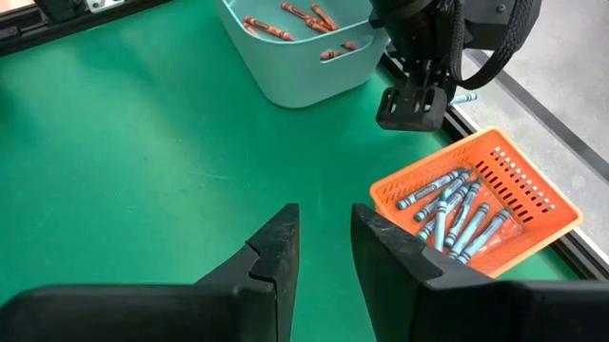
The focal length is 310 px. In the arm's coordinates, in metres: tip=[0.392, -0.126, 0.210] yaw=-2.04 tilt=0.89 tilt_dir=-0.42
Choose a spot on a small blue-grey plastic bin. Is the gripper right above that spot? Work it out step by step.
Small blue-grey plastic bin: pixel (299, 80)
Where the gripper would land: (324, 302)
Error right in the picture ≈ -0.021 m
Error up in the picture ≈ 0.205 m
Picture right, in the arm's axes = (cos(yaw), sin(yaw)) = (cos(-2.04), sin(-2.04)) = (-0.452, -0.892)
Picture up, in the arm's axes = (-sin(yaw), cos(yaw)) = (0.892, -0.452)
Move = error right · picture right + error up · picture up = -0.021 · (-0.452, -0.892) + 0.205 · (0.892, -0.452) = (0.192, -0.074) m
New position = tip + move = (0.392, -0.126) + (0.192, -0.074) = (0.584, -0.200) m
Distance to move = √(0.192² + (-0.074)²) = 0.206 m
Lined up (within 0.02 m)? 0.206 ≥ 0.02, so no
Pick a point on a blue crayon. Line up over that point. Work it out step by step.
Blue crayon: pixel (498, 221)
Where the gripper would land: (324, 302)
Error right in the picture ≈ 0.176 m
Error up in the picture ≈ 0.073 m
Picture right, in the arm's axes = (cos(yaw), sin(yaw)) = (cos(-2.04), sin(-2.04)) = (-0.452, -0.892)
Picture up, in the arm's axes = (-sin(yaw), cos(yaw)) = (0.892, -0.452)
Move = error right · picture right + error up · picture up = 0.176 · (-0.452, -0.892) + 0.073 · (0.892, -0.452) = (-0.014, -0.190) m
New position = tip + move = (0.392, -0.126) + (-0.014, -0.190) = (0.378, -0.316) m
Distance to move = √((-0.014)² + (-0.190)²) = 0.191 m
Lined up already (within 0.02 m)? 0.191 ≥ 0.02, so no
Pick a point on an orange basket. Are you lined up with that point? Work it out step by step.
Orange basket: pixel (517, 189)
Where the gripper would land: (324, 302)
Error right in the picture ≈ 0.194 m
Error up in the picture ≈ 0.099 m
Picture right, in the arm's axes = (cos(yaw), sin(yaw)) = (cos(-2.04), sin(-2.04)) = (-0.452, -0.892)
Picture up, in the arm's axes = (-sin(yaw), cos(yaw)) = (0.892, -0.452)
Move = error right · picture right + error up · picture up = 0.194 · (-0.452, -0.892) + 0.099 · (0.892, -0.452) = (0.001, -0.218) m
New position = tip + move = (0.392, -0.126) + (0.001, -0.218) = (0.393, -0.344) m
Distance to move = √(0.001² + (-0.218)²) = 0.218 m
Lined up (within 0.02 m)? 0.218 ≥ 0.02, so no
